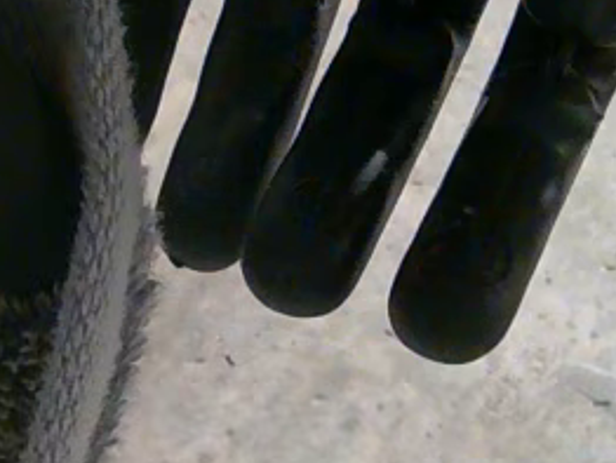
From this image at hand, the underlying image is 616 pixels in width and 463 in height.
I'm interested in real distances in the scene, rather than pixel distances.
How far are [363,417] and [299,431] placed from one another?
4.9cm

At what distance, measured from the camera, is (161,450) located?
0.70m

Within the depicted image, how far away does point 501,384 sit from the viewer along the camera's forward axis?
0.70 m

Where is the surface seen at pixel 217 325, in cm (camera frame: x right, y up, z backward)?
(-7.2, -7.4, -73.0)

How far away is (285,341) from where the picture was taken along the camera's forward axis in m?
0.72

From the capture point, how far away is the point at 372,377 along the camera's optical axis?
0.71 metres

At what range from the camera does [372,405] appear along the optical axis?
0.70 m

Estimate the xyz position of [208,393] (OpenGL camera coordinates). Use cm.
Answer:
(-7.8, -12.6, -71.4)

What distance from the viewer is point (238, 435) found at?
0.70 metres

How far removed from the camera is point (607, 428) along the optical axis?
0.69m

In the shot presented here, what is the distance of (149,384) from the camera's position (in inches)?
28.36

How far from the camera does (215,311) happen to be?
73.4cm

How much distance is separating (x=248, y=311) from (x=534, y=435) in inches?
9.12

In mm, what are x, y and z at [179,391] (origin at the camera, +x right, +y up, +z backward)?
(-100, -125, -716)
